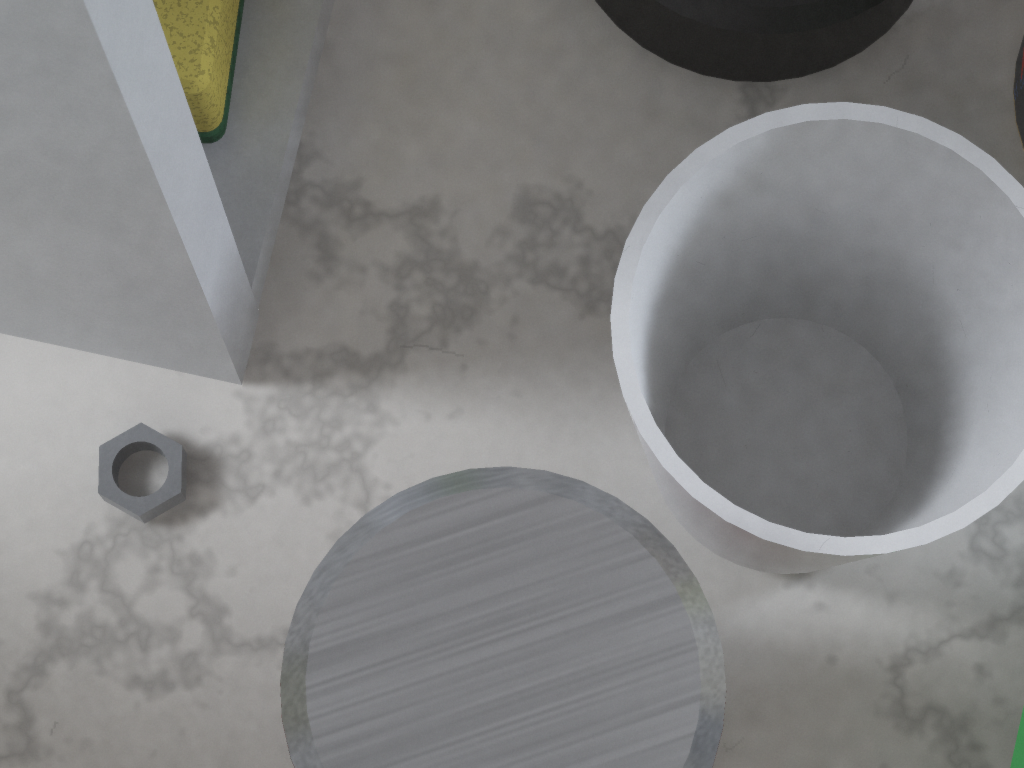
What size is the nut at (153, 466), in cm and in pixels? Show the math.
Real size ~ 1.8 cm
Endpoints: (101, 496), (183, 450)
Size in pixels = sqrt((183 - 101)**2 + (496 - 450)**2) = 94 px
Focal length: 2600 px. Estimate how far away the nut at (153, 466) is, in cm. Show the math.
Depth = focal length * real size / size in pixels = 2600 * 1.8 / 94 = 49.8 cm
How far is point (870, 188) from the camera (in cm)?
45.7
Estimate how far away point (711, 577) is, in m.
0.508
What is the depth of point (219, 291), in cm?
46.5
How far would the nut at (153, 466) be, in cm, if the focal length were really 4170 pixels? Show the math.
Depth = focal length * real size / size in pixels = 4170 * 1.8 / 94 = 79.9 cm
